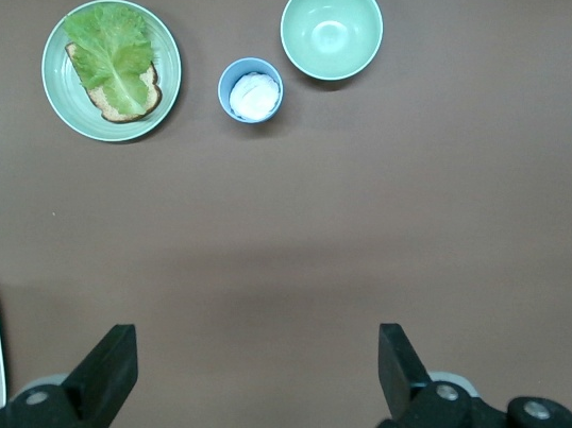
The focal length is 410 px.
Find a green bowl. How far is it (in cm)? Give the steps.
Pixel: (332, 21)
Opposite edges: (281, 28), (382, 28)
Apparent size = 382 − 281 = 101 px
True size ≈ 13.4 cm
Distance = focal length × true size / apparent size = 410 × 13.4 / 101 = 54.4 cm
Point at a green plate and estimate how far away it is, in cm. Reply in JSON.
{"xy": [67, 98], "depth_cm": 59.2}
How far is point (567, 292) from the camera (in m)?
0.609
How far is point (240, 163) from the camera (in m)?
0.609
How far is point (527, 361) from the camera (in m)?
0.617
